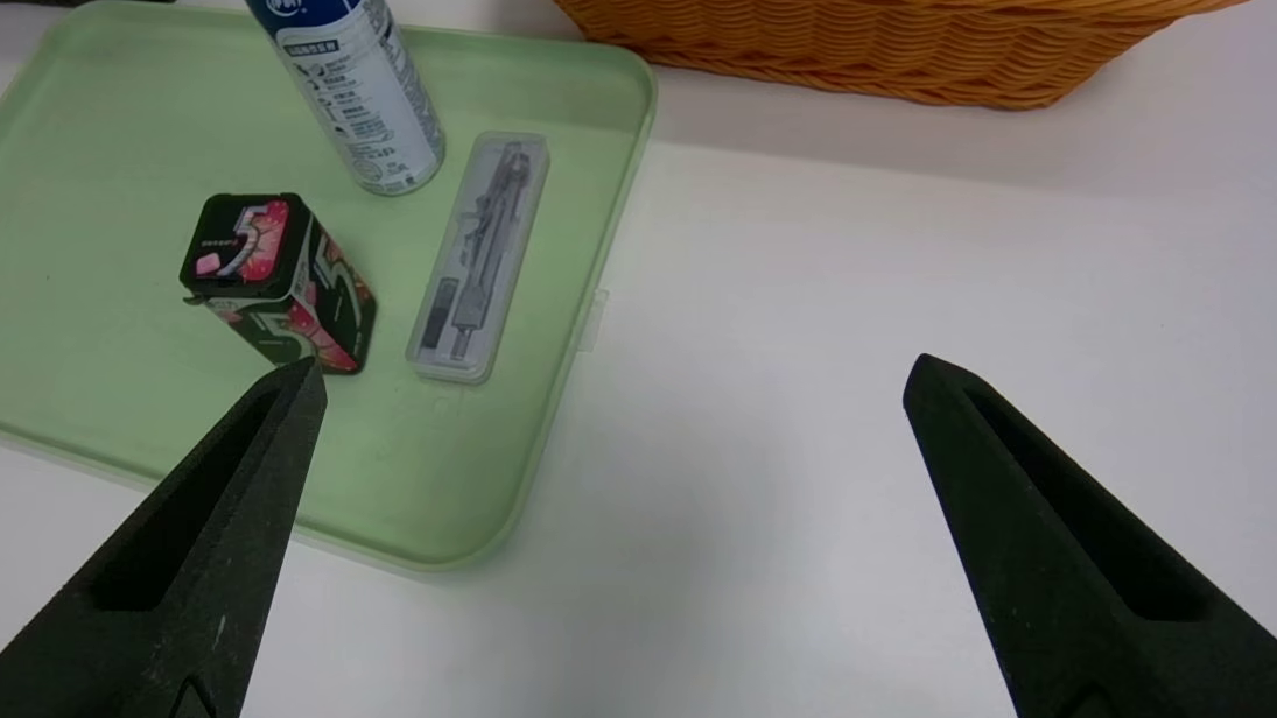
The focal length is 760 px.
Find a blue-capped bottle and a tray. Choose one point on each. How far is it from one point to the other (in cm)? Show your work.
Blue-capped bottle: at (331, 27), depth ~ 28.0 cm
Tray: at (25, 336), depth ~ 38.3 cm
Gap in the image plane ~ 21.4 cm
Depth gap = 38.3 - 28.0 = 10.3 cm
Total distance = sqrt(gap in the image plane**2 + depth gap**2) = sqrt(21.4**2 + 10.3**2) = 23.7 cm
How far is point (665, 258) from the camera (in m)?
0.335
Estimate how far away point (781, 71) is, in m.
0.352
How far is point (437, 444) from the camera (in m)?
0.319
